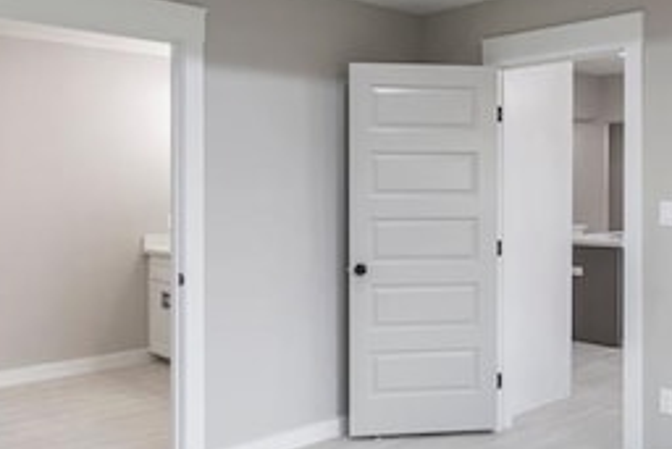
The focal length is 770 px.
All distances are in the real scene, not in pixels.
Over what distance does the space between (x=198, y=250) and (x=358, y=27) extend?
159cm

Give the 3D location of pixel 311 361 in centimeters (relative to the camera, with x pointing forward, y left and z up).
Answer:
(436, 10, -74)

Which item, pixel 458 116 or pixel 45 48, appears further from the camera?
pixel 45 48

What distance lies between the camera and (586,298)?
638 centimetres

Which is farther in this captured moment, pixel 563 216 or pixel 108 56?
pixel 108 56

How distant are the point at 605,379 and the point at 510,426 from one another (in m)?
1.28

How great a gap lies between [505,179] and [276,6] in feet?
5.29

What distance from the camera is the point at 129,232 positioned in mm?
6596

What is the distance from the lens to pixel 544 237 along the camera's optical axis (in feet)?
15.8

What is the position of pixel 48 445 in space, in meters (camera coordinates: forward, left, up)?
(4.59, 1.49, -1.18)

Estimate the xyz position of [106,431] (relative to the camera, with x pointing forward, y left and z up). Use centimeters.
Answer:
(479, 125, -118)

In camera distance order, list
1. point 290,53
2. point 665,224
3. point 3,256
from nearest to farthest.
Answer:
point 665,224
point 290,53
point 3,256

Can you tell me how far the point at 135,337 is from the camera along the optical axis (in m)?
6.57

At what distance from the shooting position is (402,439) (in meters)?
4.33

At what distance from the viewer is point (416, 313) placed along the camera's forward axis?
4.34m

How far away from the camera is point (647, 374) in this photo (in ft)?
11.7

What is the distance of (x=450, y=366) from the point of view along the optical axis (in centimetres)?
433

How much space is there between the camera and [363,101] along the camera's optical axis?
428 centimetres

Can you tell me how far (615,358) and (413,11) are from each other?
10.3 ft

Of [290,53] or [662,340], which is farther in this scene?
[290,53]

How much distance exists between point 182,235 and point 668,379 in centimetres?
242

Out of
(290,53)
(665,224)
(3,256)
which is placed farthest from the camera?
(3,256)

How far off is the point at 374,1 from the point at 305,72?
644 mm
